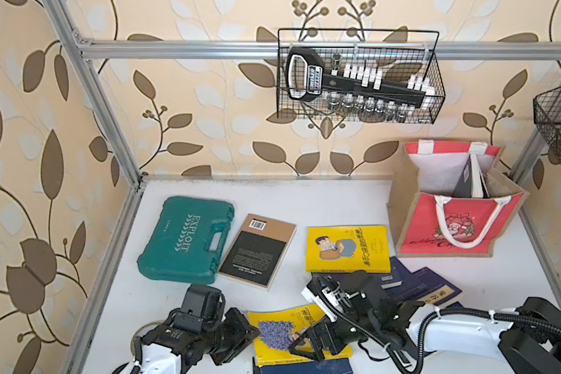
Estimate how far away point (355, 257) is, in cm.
100.6
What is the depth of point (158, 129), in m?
1.13
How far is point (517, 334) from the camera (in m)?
0.50
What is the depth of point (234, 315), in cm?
77.1
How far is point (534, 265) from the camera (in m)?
1.03
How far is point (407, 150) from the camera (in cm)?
96.9
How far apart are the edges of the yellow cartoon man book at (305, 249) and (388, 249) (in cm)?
21.3
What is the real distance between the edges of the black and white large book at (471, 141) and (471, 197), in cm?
15.2
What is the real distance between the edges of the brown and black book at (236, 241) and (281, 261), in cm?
13.6
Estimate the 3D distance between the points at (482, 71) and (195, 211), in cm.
81.1
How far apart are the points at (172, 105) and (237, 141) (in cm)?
19.8
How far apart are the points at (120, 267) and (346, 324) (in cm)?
65.1
